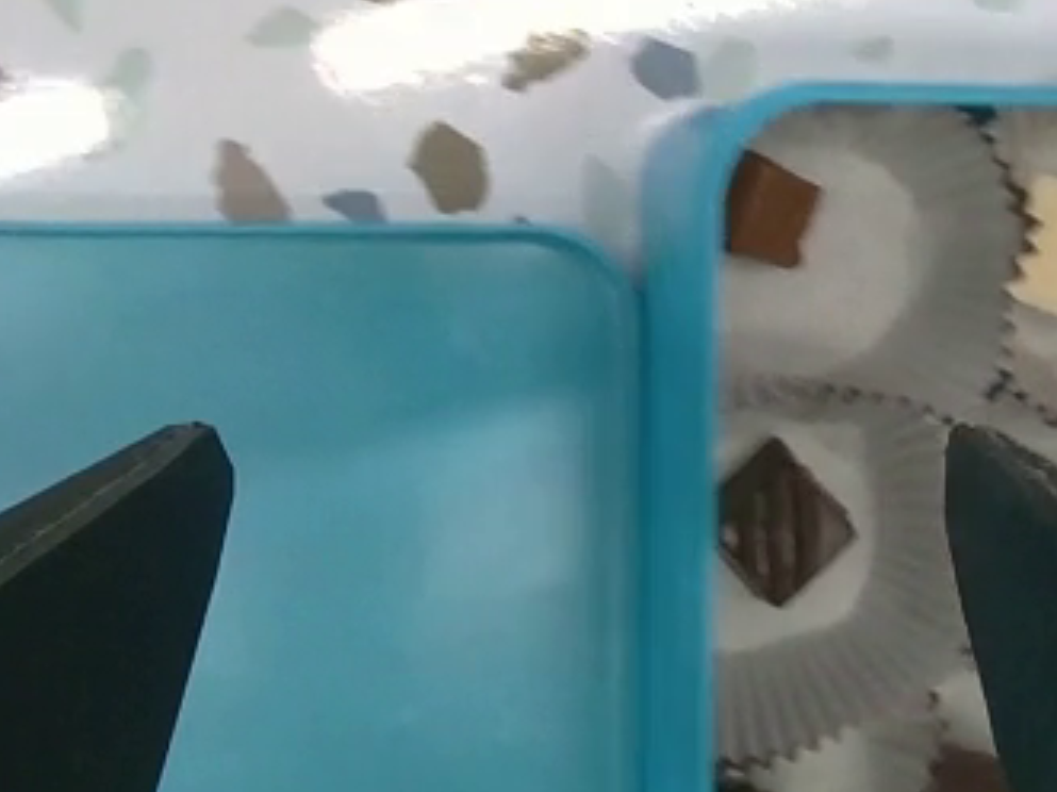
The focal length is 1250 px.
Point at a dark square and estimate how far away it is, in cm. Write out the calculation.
Pixel: (780, 525)
Edge pixels: (729, 475), (817, 572)
Size in pixels = √((817 - 729)² + (572 - 475)²) = 131 px
Physical size ≈ 2.7 cm
Depth = focal length × physical size / size in pixels = 1250 × 2.7 / 131 = 25.8 cm
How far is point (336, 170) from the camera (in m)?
0.252
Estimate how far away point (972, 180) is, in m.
0.255
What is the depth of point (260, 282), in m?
0.250
